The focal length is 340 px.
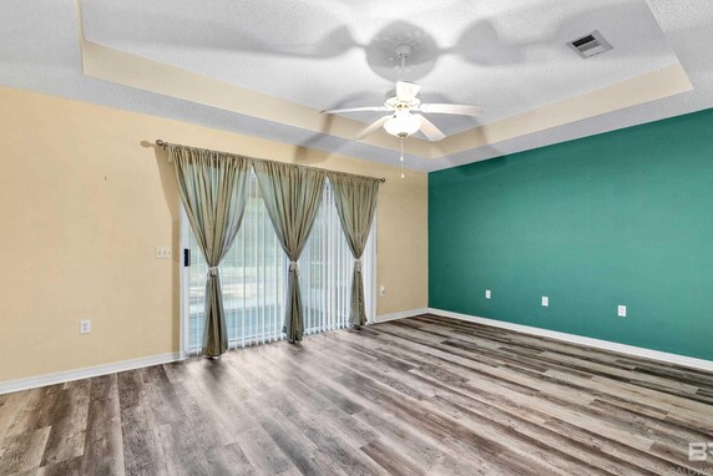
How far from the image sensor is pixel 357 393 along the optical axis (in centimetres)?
286

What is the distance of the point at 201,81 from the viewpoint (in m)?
3.24

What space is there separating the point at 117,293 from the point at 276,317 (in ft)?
5.52

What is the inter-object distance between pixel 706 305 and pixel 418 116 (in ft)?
11.5

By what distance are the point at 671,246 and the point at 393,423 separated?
350 cm

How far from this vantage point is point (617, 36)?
2475mm

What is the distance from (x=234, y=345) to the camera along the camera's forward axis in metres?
4.07

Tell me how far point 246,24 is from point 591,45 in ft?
8.81

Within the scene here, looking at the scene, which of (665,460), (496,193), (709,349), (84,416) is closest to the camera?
(665,460)

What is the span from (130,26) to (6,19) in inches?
25.6

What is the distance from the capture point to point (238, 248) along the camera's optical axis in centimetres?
409

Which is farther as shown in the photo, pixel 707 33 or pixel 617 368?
pixel 617 368

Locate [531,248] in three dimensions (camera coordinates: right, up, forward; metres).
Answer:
(2.48, -0.15, 4.62)

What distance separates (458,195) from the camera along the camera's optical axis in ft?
18.2

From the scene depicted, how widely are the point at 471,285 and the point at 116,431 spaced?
181 inches

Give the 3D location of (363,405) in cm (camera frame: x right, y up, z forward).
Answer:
(6, -130, 264)

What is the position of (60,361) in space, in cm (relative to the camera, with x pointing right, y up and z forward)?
(-263, -110, 316)

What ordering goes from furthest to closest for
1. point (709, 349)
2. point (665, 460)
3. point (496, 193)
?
point (496, 193) > point (709, 349) > point (665, 460)

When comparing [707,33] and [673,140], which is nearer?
[707,33]

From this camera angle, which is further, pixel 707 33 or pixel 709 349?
pixel 709 349

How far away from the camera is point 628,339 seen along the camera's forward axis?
3715 millimetres

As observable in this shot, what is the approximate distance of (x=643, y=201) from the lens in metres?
3.62

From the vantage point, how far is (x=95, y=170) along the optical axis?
3317 millimetres
